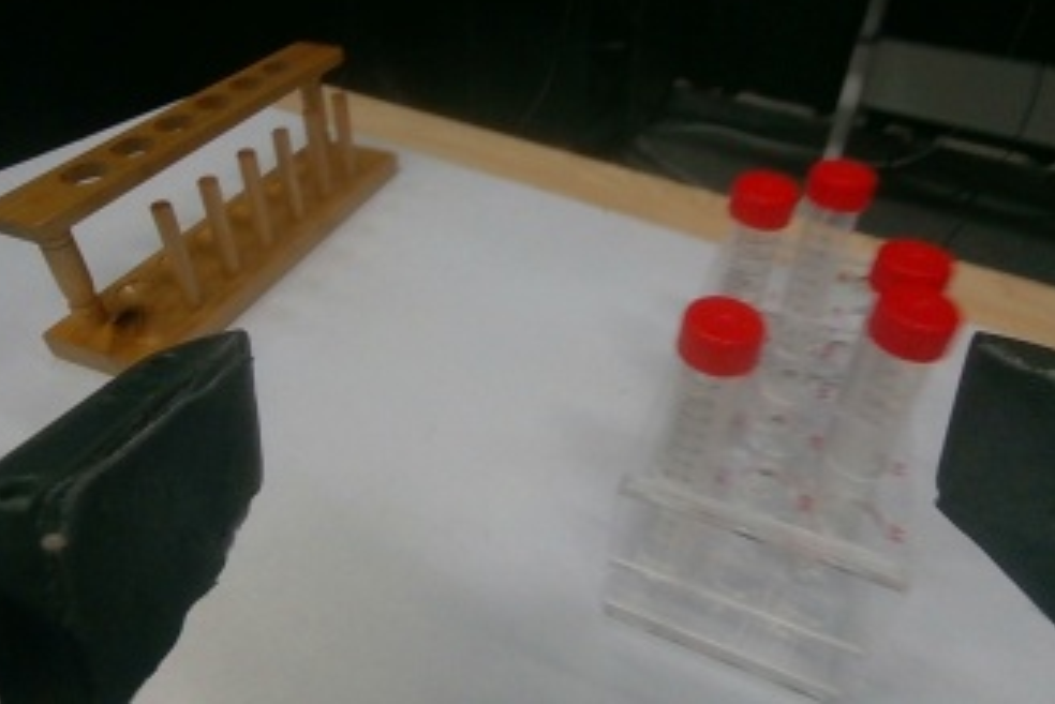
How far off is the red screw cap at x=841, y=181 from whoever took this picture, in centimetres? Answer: 23.2 cm
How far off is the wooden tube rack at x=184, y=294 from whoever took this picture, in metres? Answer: 0.351 m
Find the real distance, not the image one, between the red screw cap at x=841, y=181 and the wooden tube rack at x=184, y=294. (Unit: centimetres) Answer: 30.3 cm
